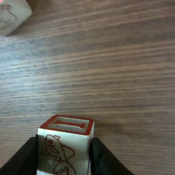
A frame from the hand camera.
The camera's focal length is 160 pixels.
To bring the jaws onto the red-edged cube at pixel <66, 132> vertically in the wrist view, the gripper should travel 1.4 centimetres up.
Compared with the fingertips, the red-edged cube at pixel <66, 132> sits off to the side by 0.1 centimetres to the right.
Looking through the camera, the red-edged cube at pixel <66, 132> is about 8.5 centimetres away.
